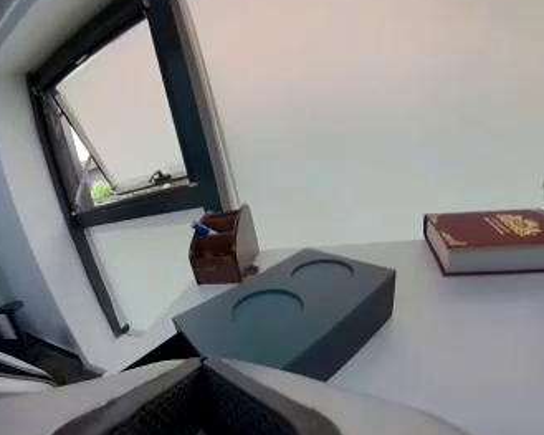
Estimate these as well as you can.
From the lens, the box near (x=293, y=305) is about 0.269 m away.
The difference in camera distance, the spot at pixel (x=90, y=282) minus the spot at pixel (x=314, y=96), is 0.380 m.
The estimated depth of the spot at pixel (x=85, y=195) from the camera is 1.146 m.
